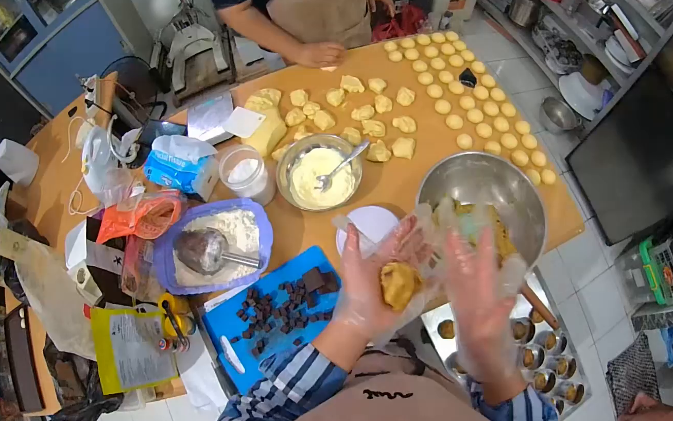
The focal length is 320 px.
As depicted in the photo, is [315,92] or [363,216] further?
[315,92]

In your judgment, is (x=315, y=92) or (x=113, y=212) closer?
(x=113, y=212)

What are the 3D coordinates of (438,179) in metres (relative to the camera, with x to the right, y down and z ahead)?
(0.203, -0.065, 0.610)

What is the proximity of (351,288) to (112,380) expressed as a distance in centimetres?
46.9

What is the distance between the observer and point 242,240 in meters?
0.60

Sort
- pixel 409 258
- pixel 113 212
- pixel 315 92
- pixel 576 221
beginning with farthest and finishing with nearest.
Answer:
1. pixel 315 92
2. pixel 576 221
3. pixel 113 212
4. pixel 409 258

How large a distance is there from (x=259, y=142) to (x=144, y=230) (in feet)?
1.10

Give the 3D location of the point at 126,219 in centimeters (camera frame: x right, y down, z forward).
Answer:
(-38.1, 0.9, 47.9)

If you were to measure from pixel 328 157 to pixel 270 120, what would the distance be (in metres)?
0.18

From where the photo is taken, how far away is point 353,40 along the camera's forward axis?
2.735 ft

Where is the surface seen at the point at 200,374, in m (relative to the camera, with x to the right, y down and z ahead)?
(-0.293, 0.334, 0.554)

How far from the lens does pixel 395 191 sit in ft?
2.13

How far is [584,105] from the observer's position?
4.466 ft

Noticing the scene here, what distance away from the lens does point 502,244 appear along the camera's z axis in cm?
55.0

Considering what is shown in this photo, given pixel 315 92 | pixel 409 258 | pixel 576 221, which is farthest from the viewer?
pixel 315 92

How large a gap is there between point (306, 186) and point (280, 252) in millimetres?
147

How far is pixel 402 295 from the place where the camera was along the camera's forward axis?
0.34 metres

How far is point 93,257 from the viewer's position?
0.46 metres

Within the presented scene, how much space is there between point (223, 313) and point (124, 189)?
0.43m

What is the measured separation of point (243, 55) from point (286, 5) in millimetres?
1116

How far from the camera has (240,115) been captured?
29.51 inches

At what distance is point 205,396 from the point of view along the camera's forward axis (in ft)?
1.75

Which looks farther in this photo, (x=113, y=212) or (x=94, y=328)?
(x=113, y=212)
